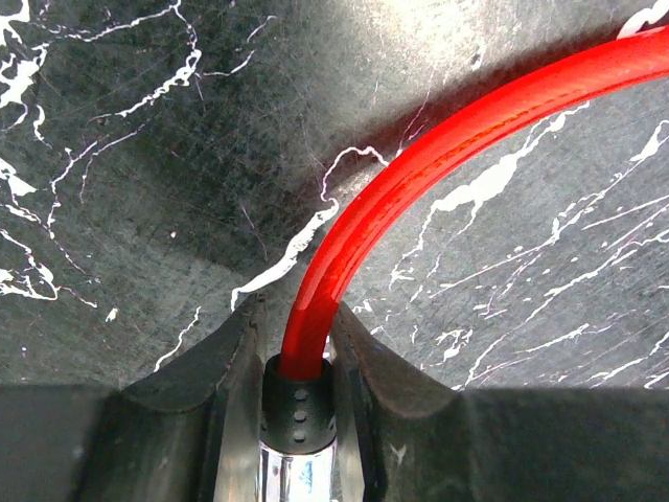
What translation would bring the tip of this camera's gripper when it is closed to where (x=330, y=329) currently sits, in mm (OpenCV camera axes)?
(11, 3, -22)

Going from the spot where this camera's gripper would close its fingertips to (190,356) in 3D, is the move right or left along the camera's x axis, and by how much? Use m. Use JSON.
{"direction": "left", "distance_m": 0.018}

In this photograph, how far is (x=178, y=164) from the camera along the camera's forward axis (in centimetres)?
12.5

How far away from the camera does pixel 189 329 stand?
16.8cm

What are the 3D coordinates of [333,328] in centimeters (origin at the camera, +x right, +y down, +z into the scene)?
(0.0, 2.1, 12.1)

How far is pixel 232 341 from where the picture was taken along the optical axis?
102 millimetres

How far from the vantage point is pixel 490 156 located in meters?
0.140

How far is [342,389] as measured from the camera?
0.097 m

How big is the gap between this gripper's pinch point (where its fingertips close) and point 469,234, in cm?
6.5

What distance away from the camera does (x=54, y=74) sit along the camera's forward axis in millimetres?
105

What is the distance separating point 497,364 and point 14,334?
0.659ft

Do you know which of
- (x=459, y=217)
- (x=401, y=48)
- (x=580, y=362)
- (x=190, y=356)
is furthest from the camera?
(x=580, y=362)

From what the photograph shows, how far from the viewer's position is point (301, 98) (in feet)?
0.391

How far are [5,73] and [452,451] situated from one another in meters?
0.125

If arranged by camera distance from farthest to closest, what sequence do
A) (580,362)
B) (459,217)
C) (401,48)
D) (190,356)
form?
(580,362) → (459,217) → (401,48) → (190,356)

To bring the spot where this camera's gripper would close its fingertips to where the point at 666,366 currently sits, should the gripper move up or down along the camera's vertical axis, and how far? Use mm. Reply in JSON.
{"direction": "down", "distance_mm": 39}

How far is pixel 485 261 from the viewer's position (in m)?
0.169

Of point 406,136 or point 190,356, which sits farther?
point 406,136

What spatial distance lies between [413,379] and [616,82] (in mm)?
94

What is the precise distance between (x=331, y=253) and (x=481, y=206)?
5.8cm

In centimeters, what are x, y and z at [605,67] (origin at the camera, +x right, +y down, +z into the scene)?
(6.7, -4.5, 11.6)

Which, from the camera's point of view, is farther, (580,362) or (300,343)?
(580,362)

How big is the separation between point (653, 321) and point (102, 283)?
0.753ft

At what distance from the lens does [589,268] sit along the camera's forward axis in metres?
0.179

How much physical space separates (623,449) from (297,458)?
108mm

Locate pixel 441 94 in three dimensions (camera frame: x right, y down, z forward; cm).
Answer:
(2.9, -4.2, 12.5)

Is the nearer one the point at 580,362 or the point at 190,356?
the point at 190,356
